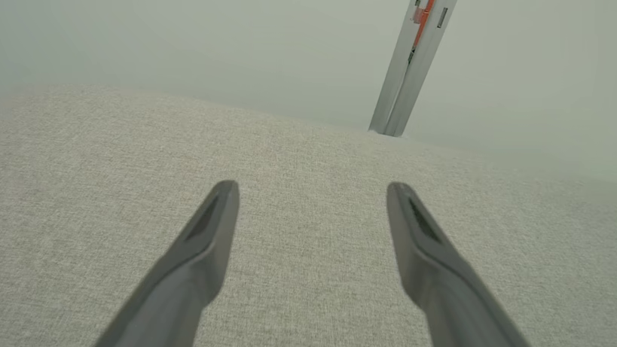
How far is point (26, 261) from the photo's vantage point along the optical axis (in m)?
0.206

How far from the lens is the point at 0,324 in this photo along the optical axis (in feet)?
0.575

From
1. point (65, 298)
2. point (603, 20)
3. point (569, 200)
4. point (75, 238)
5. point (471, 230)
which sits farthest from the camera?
point (603, 20)

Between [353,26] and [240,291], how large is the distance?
580mm

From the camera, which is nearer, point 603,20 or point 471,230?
point 471,230

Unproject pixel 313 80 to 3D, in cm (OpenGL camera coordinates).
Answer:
(1.1, 18.5, -72.8)

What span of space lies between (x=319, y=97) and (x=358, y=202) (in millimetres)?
469

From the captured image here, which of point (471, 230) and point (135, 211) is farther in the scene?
point (471, 230)

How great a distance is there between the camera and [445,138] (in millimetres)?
791

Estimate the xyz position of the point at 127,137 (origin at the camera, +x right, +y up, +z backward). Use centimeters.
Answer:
(-16.6, 3.4, -33.3)

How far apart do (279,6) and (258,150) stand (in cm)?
40.8

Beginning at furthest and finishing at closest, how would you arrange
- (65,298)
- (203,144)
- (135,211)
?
(203,144) > (135,211) > (65,298)

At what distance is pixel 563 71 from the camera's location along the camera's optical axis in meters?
0.710

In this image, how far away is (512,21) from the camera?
0.664 meters

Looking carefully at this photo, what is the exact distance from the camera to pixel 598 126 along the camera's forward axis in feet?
2.531

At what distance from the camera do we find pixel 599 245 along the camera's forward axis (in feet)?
1.110

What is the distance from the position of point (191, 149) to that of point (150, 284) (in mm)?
279

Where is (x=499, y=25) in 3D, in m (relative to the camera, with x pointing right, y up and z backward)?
(0.352, 0.271, -0.668)

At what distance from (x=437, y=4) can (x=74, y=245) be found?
0.667 m

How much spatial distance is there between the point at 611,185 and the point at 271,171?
1.568ft

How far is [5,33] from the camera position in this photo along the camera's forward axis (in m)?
0.687

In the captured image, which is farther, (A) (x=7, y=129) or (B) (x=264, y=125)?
(B) (x=264, y=125)

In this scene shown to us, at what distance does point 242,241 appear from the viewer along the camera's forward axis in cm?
25.0
